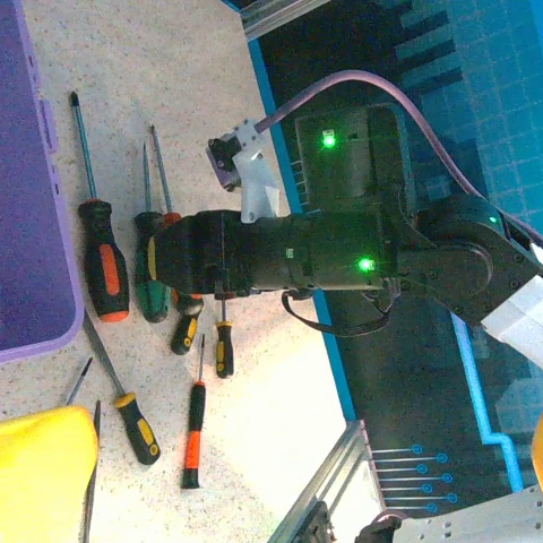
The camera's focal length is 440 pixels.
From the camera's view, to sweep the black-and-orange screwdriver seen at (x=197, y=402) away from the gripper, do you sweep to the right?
no
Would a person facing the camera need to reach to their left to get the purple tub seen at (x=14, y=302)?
no
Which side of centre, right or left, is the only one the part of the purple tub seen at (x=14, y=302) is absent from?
right
